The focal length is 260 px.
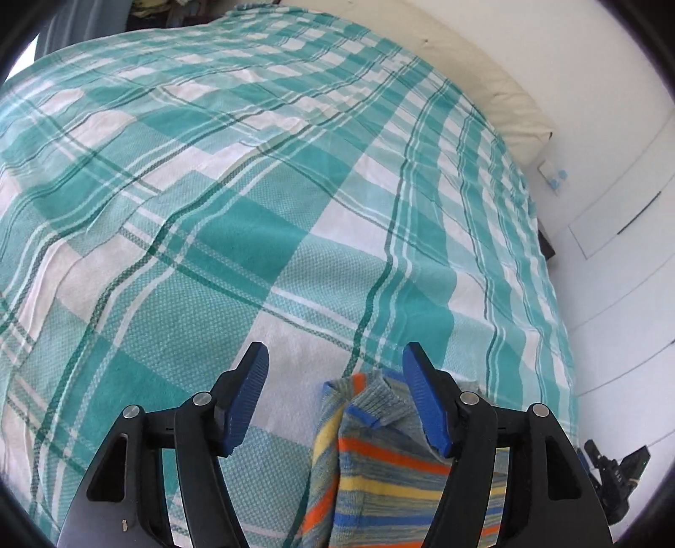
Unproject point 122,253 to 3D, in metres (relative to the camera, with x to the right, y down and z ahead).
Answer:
(-0.149, -0.018, 0.138)

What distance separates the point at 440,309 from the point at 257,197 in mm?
210

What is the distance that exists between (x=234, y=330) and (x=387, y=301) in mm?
132

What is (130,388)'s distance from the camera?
0.109 meters

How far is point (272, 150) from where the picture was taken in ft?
0.922

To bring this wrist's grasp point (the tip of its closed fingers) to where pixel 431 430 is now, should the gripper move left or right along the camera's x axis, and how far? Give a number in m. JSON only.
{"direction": "right", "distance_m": 0.032}

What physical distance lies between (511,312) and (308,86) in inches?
25.46

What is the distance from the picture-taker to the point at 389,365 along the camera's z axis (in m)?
0.200

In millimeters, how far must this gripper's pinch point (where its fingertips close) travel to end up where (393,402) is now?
74

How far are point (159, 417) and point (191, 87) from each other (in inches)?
18.38

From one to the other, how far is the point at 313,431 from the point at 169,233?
0.174 metres

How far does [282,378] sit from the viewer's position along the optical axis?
159mm

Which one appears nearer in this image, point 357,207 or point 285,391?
point 285,391

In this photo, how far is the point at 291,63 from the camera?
1.902 ft

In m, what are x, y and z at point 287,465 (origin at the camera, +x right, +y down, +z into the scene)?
(-0.029, 0.118, 0.132)

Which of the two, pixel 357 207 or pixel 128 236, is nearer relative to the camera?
pixel 128 236

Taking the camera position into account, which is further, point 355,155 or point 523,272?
point 523,272

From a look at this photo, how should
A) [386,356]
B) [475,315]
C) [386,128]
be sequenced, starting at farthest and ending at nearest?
[386,128] > [475,315] > [386,356]

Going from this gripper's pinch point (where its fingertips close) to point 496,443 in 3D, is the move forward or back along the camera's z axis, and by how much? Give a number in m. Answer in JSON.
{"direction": "back", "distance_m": 0.081}

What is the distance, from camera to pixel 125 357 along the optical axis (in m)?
0.115

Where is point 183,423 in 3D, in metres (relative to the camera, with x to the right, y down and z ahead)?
(-0.043, 0.041, 0.057)

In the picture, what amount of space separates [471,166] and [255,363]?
0.899 m

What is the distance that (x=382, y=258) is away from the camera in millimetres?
243

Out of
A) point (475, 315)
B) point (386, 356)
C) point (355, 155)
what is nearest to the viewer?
point (386, 356)

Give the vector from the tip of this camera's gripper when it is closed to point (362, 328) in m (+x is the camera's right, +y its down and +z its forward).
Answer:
(0.024, 0.005, 0.075)

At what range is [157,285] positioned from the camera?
0.474 feet

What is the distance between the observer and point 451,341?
9.37 inches
